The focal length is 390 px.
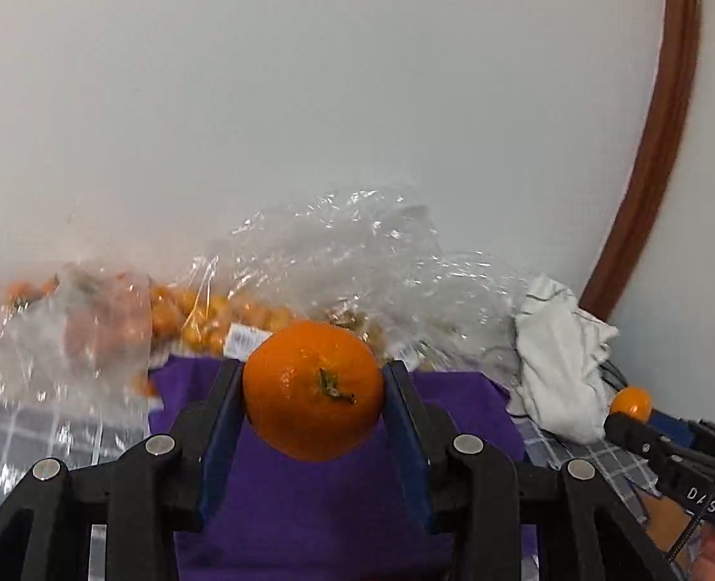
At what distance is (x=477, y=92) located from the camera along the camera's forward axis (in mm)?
437

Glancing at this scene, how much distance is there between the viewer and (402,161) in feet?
1.511

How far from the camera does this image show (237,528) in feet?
0.817

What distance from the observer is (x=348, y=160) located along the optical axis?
1.445ft

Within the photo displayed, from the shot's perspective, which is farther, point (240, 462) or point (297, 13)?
point (297, 13)

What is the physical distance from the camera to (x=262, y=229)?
412 millimetres

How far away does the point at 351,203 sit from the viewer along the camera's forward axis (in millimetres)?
460

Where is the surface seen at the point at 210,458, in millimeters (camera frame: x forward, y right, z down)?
(70, -29, 34)

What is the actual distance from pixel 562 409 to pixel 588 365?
0.239 feet

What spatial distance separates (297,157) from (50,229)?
0.322 m

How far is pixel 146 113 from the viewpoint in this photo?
1.126 ft

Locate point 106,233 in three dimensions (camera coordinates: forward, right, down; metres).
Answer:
(0.395, -0.299, -0.066)

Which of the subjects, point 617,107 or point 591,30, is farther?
point 617,107

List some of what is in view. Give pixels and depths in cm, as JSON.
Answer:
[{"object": "orange", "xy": [313, 389], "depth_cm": 9.8}]

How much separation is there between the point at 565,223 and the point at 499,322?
0.223 metres

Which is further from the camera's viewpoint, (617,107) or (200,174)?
(617,107)

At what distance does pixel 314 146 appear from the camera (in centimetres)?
42.0

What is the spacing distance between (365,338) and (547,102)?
0.416 m
